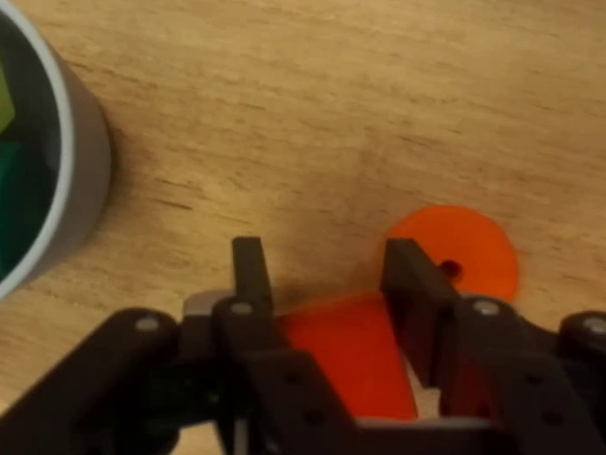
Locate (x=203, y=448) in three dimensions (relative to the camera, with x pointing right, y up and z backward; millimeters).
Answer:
(-31, -67, -194)

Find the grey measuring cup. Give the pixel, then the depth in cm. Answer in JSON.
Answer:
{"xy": [93, 160], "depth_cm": 15.8}

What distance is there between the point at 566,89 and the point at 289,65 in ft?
0.257

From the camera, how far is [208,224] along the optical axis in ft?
0.630

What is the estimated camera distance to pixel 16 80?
0.545 feet

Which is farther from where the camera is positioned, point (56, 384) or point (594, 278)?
point (594, 278)

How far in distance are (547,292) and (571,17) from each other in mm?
79

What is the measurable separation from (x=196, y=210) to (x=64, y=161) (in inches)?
2.43

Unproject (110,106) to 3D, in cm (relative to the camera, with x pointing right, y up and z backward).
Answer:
(-5.9, 3.7, -19.0)

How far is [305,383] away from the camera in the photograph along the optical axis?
0.098 m

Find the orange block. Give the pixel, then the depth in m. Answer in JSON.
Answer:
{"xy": [356, 360], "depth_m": 0.157}

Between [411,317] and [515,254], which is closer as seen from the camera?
[411,317]

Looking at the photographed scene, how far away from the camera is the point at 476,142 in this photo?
19.3cm

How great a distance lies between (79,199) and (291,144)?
0.069 m

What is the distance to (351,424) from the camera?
0.296 ft

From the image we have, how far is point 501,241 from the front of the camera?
0.185 m

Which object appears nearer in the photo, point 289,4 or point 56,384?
point 56,384

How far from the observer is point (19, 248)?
165 millimetres

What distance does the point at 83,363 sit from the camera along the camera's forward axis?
104mm
